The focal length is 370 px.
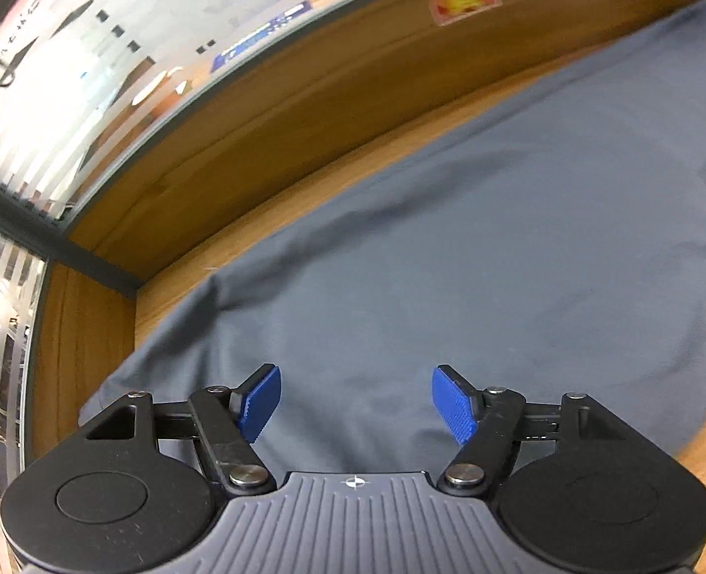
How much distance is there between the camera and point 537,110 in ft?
0.827

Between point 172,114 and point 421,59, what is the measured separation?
0.218 metres

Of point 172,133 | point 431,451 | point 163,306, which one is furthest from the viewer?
point 163,306

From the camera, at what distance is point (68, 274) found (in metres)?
0.325

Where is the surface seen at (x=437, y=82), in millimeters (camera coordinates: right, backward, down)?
(77, -298, -187)

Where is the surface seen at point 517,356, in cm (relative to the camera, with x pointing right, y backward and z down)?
(9.2, -19.2, 3.9)

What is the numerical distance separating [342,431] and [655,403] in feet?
0.594

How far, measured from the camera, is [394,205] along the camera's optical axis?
271 millimetres

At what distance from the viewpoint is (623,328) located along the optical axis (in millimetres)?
165

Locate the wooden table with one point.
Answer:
[262,232]

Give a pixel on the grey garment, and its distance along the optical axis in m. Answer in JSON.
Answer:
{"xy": [473, 252], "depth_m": 0.231}

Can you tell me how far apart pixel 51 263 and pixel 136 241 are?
109 mm

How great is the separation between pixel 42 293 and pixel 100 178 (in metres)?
0.137

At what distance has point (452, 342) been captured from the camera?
214 millimetres

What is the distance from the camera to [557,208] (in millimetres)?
215

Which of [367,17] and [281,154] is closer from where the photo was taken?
[367,17]

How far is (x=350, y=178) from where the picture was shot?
0.329 m

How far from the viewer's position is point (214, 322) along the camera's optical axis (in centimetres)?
29.3

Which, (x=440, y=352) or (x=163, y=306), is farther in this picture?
(x=163, y=306)
